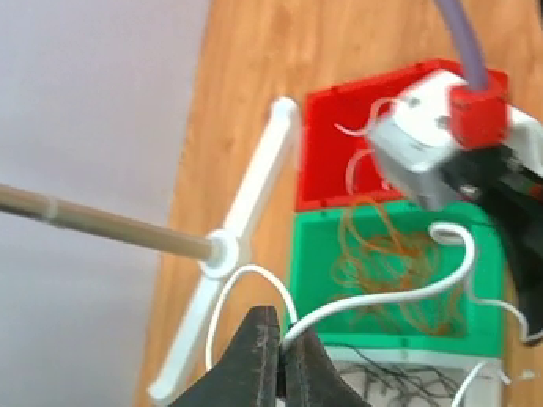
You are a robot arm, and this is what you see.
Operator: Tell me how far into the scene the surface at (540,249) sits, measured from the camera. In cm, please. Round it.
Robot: 27 centimetres
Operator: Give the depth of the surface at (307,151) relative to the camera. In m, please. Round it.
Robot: 0.64 metres
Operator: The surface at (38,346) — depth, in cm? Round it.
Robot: 73 centimetres
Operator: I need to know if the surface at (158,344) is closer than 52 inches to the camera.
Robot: yes
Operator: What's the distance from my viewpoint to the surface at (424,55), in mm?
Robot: 680 millimetres
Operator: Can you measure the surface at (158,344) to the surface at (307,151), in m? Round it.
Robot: 0.33 metres
